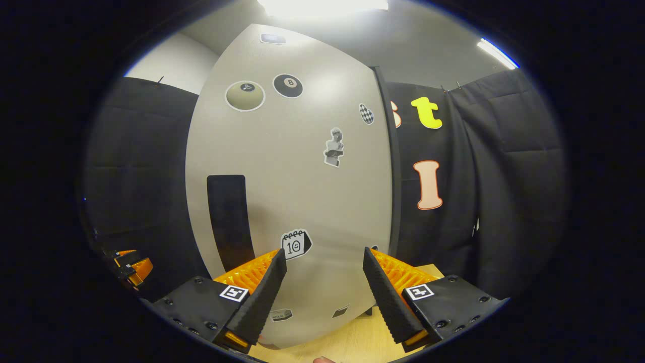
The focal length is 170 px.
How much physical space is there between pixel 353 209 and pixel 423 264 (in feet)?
2.96

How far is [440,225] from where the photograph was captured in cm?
71.9

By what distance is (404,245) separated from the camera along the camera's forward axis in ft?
2.47

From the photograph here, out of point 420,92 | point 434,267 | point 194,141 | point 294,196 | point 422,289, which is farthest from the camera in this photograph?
point 420,92

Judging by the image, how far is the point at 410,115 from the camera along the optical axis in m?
0.78

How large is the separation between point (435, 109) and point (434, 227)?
2.719ft

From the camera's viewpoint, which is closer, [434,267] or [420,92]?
[434,267]

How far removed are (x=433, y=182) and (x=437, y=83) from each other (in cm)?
88.9

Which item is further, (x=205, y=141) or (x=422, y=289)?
(x=205, y=141)

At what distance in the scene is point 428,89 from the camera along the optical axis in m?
0.76

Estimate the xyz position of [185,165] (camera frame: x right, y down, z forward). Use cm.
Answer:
(-12.1, -2.0, 10.2)

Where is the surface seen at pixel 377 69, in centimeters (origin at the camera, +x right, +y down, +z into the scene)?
(15.0, -36.6, 32.2)

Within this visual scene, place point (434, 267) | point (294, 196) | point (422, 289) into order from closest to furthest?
point (422, 289) < point (294, 196) < point (434, 267)

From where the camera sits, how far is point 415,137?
2.513ft

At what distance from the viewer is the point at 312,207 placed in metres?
0.20

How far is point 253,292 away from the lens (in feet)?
0.23

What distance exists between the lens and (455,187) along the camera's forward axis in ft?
2.29

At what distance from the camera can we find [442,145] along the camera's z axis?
730 millimetres

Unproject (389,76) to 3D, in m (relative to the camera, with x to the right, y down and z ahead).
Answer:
(0.460, -0.853, 0.809)

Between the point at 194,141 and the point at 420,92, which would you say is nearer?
the point at 194,141

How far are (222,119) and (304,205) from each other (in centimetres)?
14.1

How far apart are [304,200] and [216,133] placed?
0.421 feet

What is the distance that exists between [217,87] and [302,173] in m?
0.15
